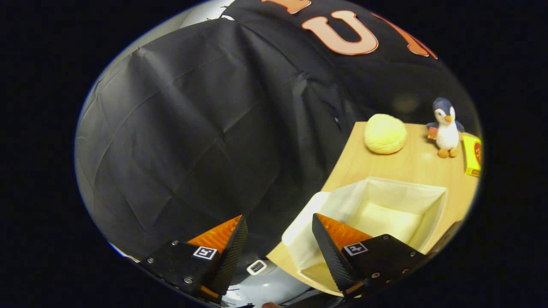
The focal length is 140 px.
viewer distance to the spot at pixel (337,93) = 70.6cm
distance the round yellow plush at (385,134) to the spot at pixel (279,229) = 83.8cm
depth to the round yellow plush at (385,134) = 36.4cm
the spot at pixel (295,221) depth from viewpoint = 46.6cm
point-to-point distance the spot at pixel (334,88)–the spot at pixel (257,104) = 47.0cm
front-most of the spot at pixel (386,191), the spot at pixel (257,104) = the spot at pixel (386,191)
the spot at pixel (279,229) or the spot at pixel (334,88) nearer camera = the spot at pixel (334,88)
